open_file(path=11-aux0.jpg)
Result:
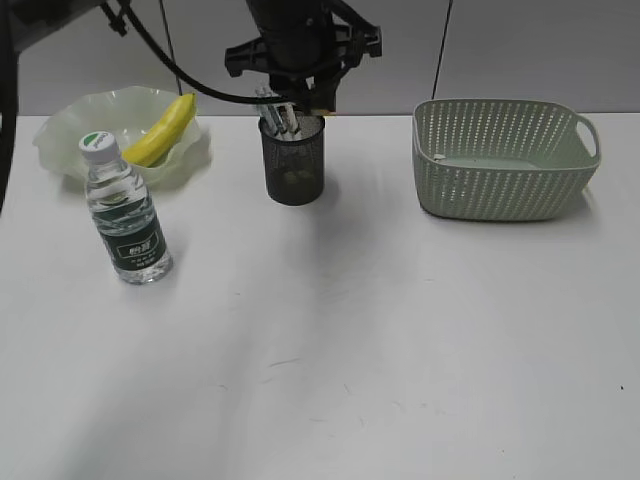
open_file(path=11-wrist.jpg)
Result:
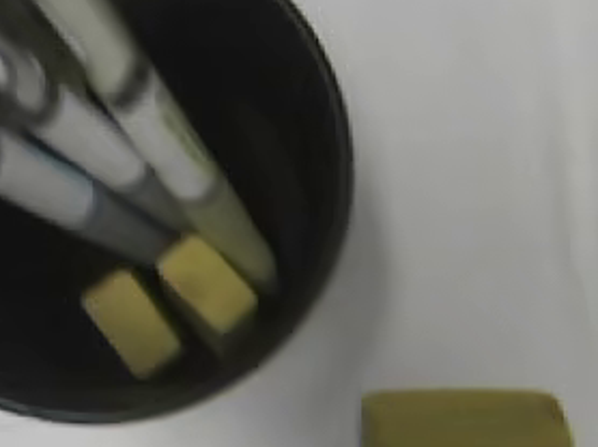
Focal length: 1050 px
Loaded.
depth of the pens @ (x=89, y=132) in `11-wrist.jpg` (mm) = 194
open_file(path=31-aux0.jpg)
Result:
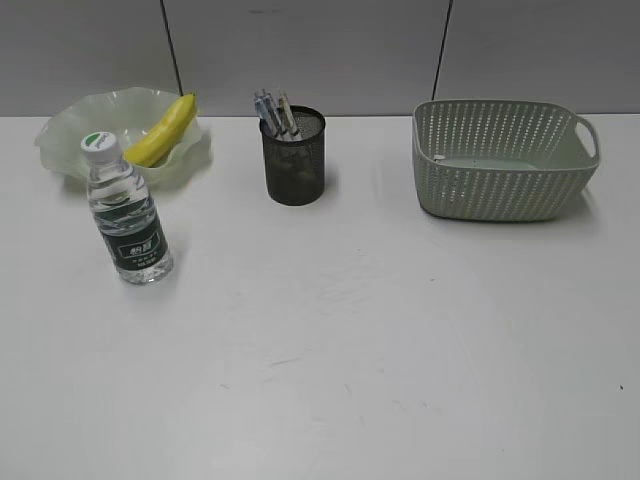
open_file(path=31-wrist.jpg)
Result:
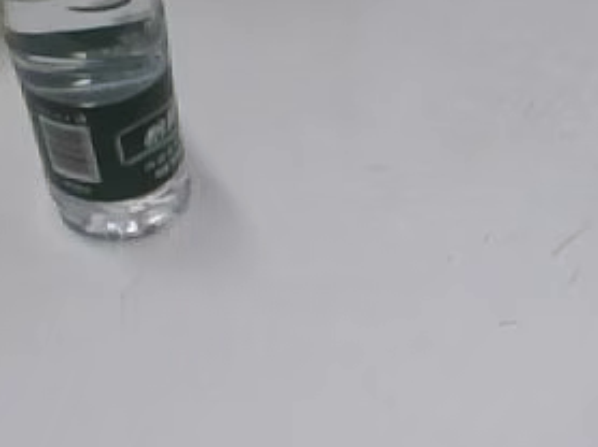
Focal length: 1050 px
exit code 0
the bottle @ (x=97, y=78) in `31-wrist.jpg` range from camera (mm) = 407
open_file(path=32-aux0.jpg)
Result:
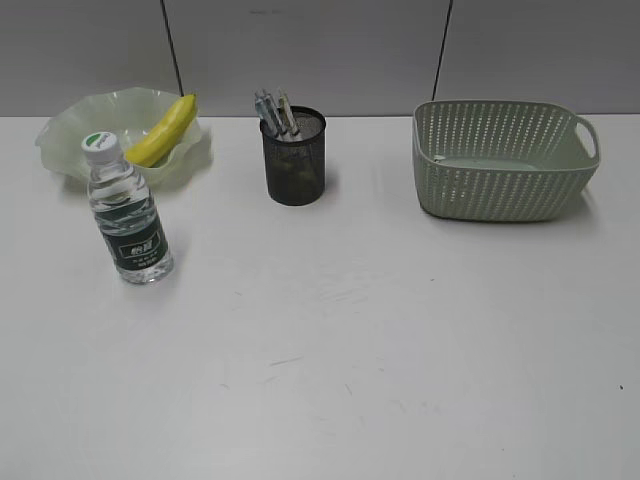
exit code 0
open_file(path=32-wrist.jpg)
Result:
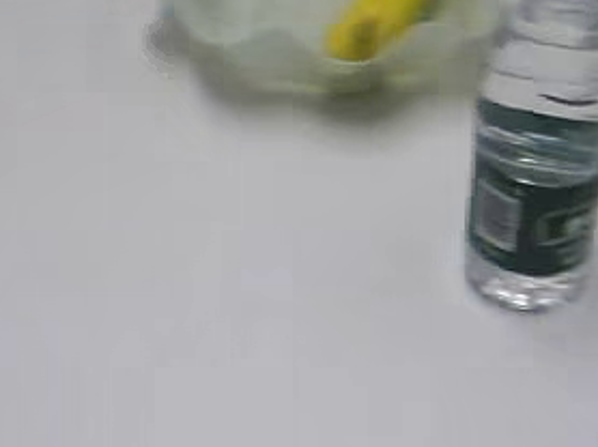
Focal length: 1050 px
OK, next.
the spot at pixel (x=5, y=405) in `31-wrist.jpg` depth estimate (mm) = 416
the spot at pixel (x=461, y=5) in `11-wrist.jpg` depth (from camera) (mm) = 283
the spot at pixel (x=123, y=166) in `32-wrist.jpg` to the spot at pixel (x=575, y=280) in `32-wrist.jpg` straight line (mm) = 230
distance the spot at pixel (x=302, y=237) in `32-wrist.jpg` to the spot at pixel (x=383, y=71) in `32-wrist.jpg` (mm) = 107
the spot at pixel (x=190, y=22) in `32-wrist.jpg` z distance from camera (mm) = 562
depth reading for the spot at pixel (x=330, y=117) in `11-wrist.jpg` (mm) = 180
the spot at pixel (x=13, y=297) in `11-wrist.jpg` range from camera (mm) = 227
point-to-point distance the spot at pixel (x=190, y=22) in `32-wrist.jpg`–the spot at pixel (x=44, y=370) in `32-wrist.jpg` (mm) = 205
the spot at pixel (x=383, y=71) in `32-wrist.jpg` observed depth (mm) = 553
